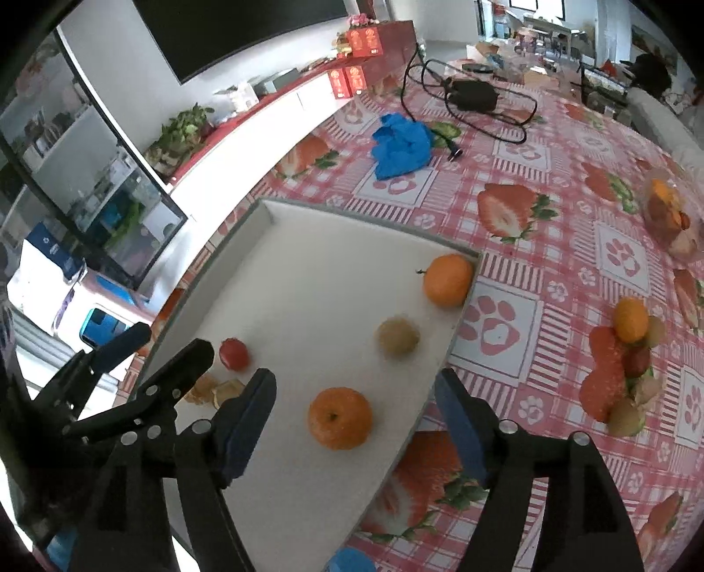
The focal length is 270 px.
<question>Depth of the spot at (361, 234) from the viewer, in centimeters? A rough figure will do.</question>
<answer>Along the camera's viewing axis, the spot at (361, 234) is 21 cm out.</answer>
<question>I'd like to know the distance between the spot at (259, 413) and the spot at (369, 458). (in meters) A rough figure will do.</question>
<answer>The actual distance between the spot at (259, 413) and the spot at (369, 458) is close to 0.09 m.</answer>
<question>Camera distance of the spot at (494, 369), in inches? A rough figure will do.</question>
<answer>The estimated depth of the spot at (494, 369) from the camera is 6 in.</answer>
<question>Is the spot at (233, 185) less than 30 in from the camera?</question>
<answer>no</answer>
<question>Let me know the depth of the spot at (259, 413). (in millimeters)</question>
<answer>Looking through the camera, the spot at (259, 413) is about 90 mm away.</answer>
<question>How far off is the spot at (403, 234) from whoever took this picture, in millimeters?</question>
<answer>Looking through the camera, the spot at (403, 234) is about 188 mm away.</answer>
